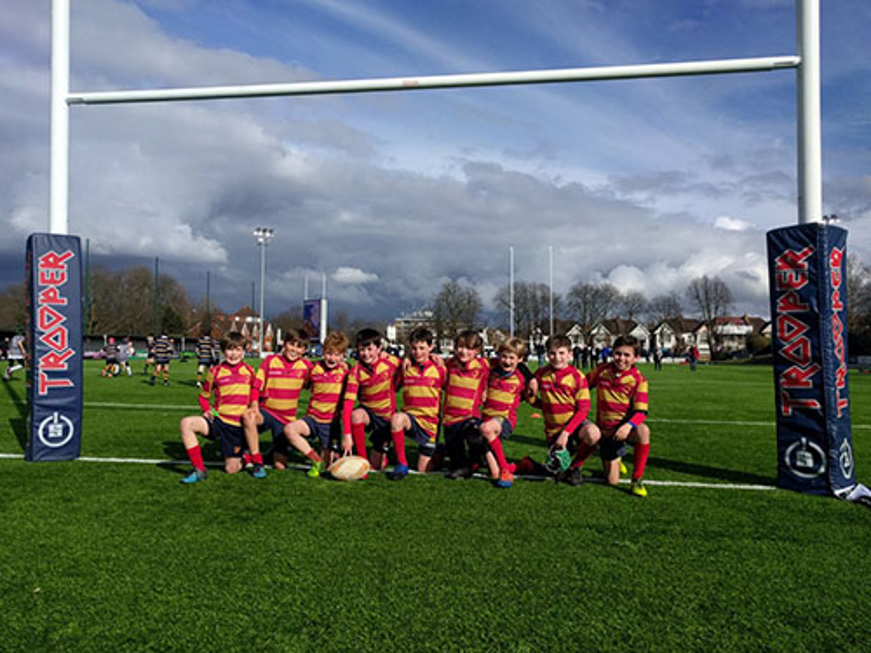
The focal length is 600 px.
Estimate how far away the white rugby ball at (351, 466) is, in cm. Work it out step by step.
Endpoints: (328, 469), (370, 468)
True span ≈ 39.4 cm
Apparent span = √((370 − 328)² + (469 − 468)²) = 42 px
Distance from the camera = focal length × true span / apparent span = 600 × 39.4 / 42 = 562.9 cm
